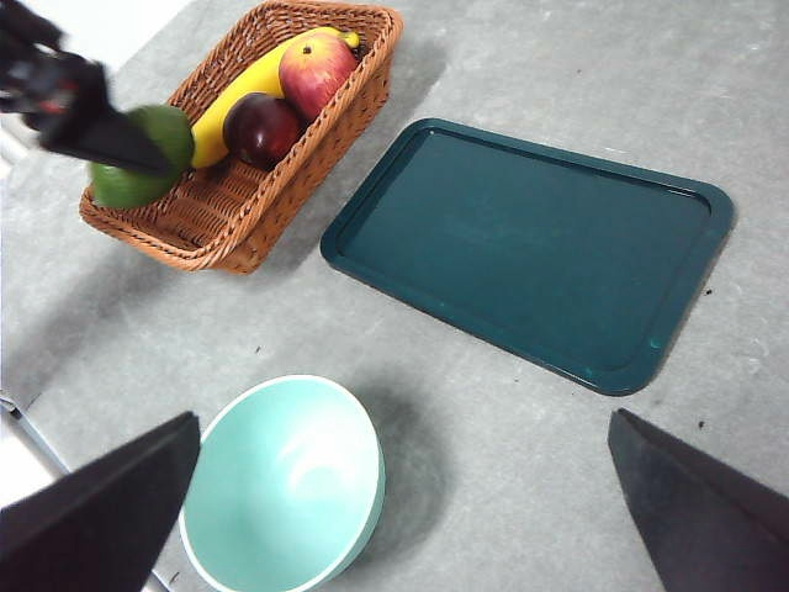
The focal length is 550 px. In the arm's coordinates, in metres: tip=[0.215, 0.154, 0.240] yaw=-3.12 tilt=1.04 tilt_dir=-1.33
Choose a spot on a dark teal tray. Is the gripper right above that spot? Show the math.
Dark teal tray: pixel (531, 252)
Where the gripper would land: (546, 584)
Offset right in the image ≈ 0.022 m (measured parallel to the ground, though from here the point appears left of the landing spot)
Offset up in the image ≈ 0.206 m
Image right, in the arm's axes = (cos(yaw), sin(yaw)) = (cos(-3.12), sin(-3.12)) = (-1.000, -0.022)
Image up, in the arm's axes = (-sin(yaw), cos(yaw)) = (0.022, -1.000)
Move = offset right × image right + offset up × image up = 0.022 × (-1.000, -0.022) + 0.206 × (0.022, -1.000) = (-0.017, -0.206) m
New position = tip + move = (0.215, 0.154) + (-0.017, -0.206) = (0.198, -0.052) m
Distance to move = √((-0.017)² + (-0.206)²) = 0.207 m
Lined up (within 0.02 m)? 0.207 ≥ 0.02, so no
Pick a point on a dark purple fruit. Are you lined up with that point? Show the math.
Dark purple fruit: pixel (259, 126)
Where the gripper would land: (546, 584)
Offset right in the image ≈ -0.177 m
Offset up in the image ≈ 0.340 m
Image right, in the arm's axes = (cos(yaw), sin(yaw)) = (cos(-3.12), sin(-3.12)) = (-1.000, -0.022)
Image up, in the arm's axes = (-sin(yaw), cos(yaw)) = (0.022, -1.000)
Move = offset right × image right + offset up × image up = -0.177 × (-1.000, -0.022) + 0.340 × (0.022, -1.000) = (0.184, -0.336) m
New position = tip + move = (0.215, 0.154) + (0.184, -0.336) = (0.399, -0.182) m
Distance to move = √(0.184² + (-0.336)²) = 0.383 m
Lined up (within 0.02 m)? 0.383 ≥ 0.02, so no
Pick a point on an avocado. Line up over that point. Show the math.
Avocado: pixel (170, 133)
Where the gripper would land: (546, 584)
Offset right in the image ≈ -0.225 m
Offset up in the image ≈ 0.303 m
Image right, in the arm's axes = (cos(yaw), sin(yaw)) = (cos(-3.12), sin(-3.12)) = (-1.000, -0.022)
Image up, in the arm's axes = (-sin(yaw), cos(yaw)) = (0.022, -1.000)
Move = offset right × image right + offset up × image up = -0.225 × (-1.000, -0.022) + 0.303 × (0.022, -1.000) = (0.232, -0.298) m
New position = tip + move = (0.215, 0.154) + (0.232, -0.298) = (0.447, -0.144) m
Distance to move = √(0.232² + (-0.298)²) = 0.378 m
Lined up before the move (within 0.02 m)? 0.378 ≥ 0.02, so no
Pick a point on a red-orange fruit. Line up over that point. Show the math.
Red-orange fruit: pixel (316, 73)
Where the gripper would land: (546, 584)
Offset right in the image ≈ -0.126 m
Offset up in the image ≈ 0.383 m
Image right, in the arm's axes = (cos(yaw), sin(yaw)) = (cos(-3.12), sin(-3.12)) = (-1.000, -0.022)
Image up, in the arm's axes = (-sin(yaw), cos(yaw)) = (0.022, -1.000)
Move = offset right × image right + offset up × image up = -0.126 × (-1.000, -0.022) + 0.383 × (0.022, -1.000) = (0.134, -0.380) m
New position = tip + move = (0.215, 0.154) + (0.134, -0.380) = (0.349, -0.226) m
Distance to move = √(0.134² + (-0.380)²) = 0.403 m
Lined up before the move (within 0.02 m)? 0.403 ≥ 0.02, so no
